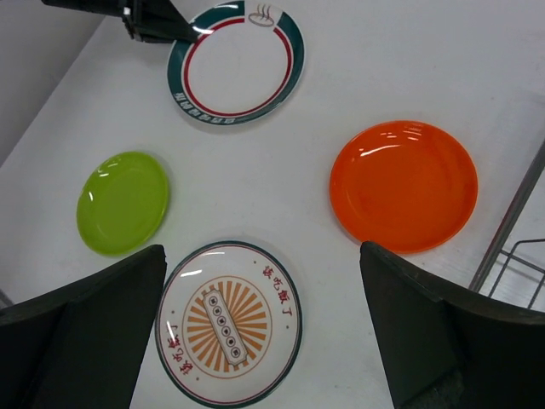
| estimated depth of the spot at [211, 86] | 50cm |
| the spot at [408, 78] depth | 41cm |
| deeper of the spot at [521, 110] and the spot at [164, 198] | the spot at [164, 198] |
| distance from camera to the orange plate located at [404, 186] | 37cm |
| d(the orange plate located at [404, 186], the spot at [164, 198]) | 30cm |
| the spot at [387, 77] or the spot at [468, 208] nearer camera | the spot at [468, 208] |
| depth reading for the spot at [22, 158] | 58cm |
